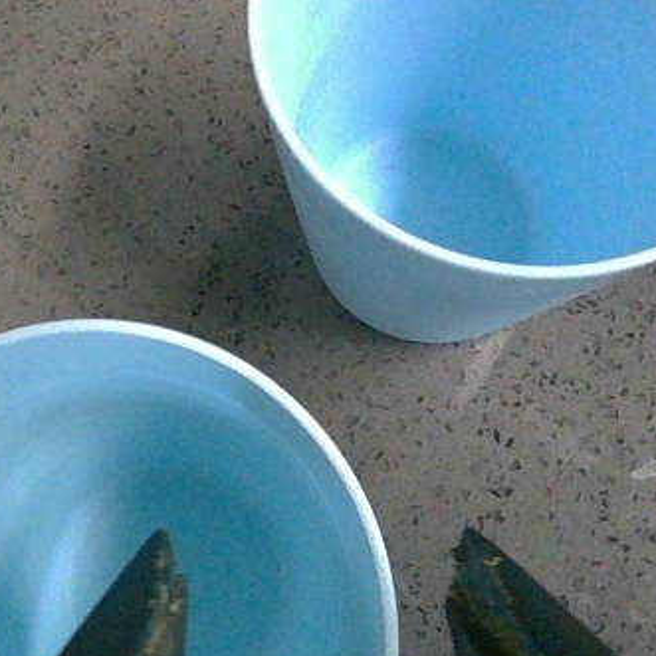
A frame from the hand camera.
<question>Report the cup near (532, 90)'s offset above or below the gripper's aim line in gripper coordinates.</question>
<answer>up: 3.8 cm</answer>
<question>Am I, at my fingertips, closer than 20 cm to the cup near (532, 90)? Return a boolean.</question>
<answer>true</answer>
